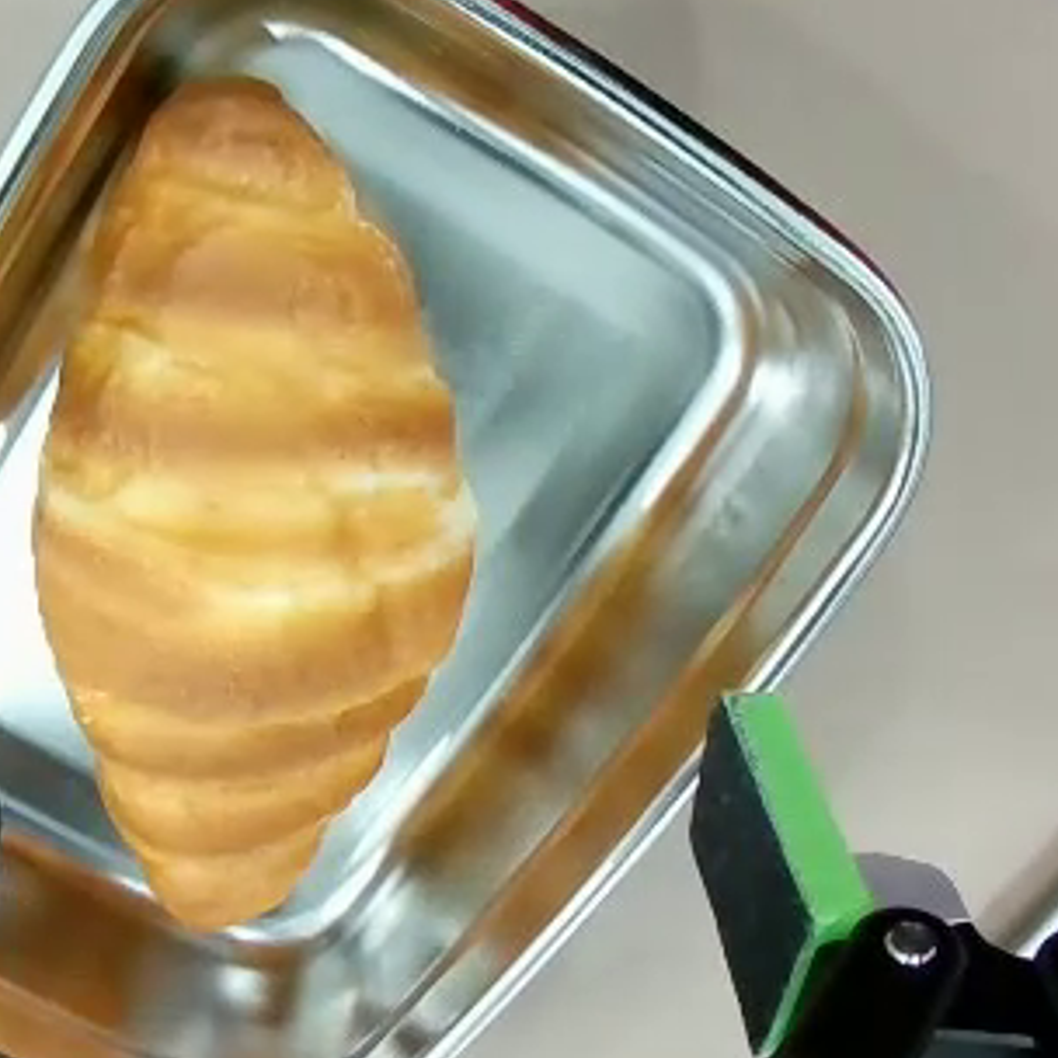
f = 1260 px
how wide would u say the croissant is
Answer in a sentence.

In reality, the croissant is 65 mm wide.

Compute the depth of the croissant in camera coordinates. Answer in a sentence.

As far as I can tell, the croissant is 173 mm from the camera.

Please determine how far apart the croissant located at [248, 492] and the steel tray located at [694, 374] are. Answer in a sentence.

The distance separating the croissant and the steel tray is roughly 84 mm.

